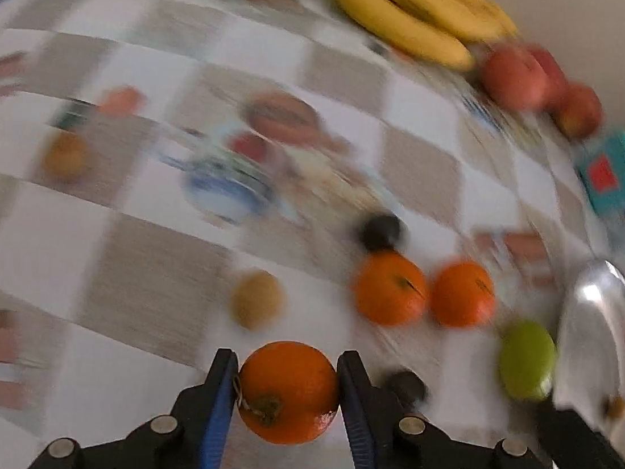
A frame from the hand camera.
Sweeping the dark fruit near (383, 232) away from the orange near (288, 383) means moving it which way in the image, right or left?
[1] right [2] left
1
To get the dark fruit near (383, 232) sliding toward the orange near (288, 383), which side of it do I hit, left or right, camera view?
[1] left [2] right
2
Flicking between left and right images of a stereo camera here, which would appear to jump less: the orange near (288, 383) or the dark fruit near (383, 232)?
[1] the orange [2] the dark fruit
2
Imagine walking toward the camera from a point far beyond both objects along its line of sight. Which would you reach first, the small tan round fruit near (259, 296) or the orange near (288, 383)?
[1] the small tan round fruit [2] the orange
1
